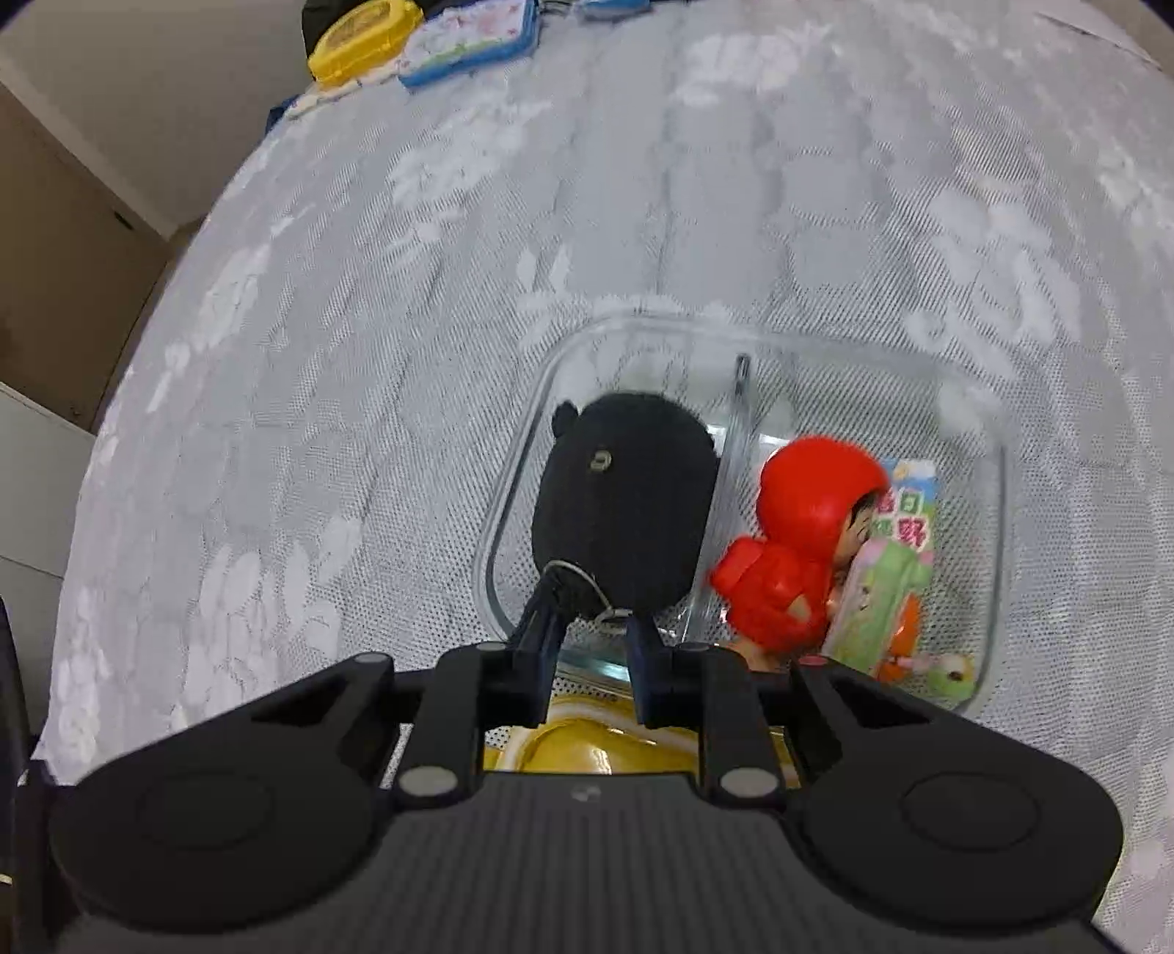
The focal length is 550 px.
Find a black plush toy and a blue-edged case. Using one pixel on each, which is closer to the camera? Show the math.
Black plush toy: pixel (624, 500), depth ≈ 18.4 cm
Blue-edged case: pixel (469, 40), depth ≈ 40.2 cm
Depths: 18.4 < 40.2
Closer: black plush toy
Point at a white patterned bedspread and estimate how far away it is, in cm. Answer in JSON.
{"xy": [513, 183], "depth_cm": 34.2}
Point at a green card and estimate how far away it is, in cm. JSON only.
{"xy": [880, 587], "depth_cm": 16.0}
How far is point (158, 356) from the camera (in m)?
0.41
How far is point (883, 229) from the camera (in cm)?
26.1
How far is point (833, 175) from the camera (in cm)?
28.1
